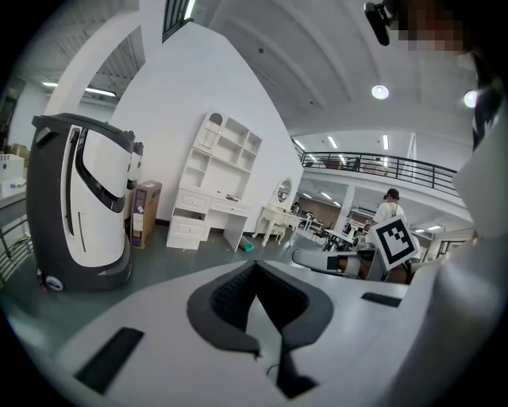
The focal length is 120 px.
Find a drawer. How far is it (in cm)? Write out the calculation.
Location: (191, 201)
Opposite edges: (177, 197), (209, 206)
Apparent size = sqrt((209 - 177)^2 + (206 - 197)^2) = 33 px
Physical size ≈ 37.4 cm
Depth = focal length * physical size / apparent size = 120 * 37.4 / 33 = 136.0 cm
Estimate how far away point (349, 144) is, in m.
3.928
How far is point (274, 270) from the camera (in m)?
0.087
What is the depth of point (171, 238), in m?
1.224
